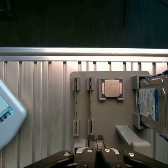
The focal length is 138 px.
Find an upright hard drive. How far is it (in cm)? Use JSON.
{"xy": [154, 107], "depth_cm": 25.5}
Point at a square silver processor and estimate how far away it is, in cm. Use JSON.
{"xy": [111, 87], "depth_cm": 34.4}
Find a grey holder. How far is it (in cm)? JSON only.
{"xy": [111, 121], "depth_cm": 35.6}
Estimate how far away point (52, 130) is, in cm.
36.3
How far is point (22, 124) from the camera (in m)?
0.364
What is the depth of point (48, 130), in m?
0.363
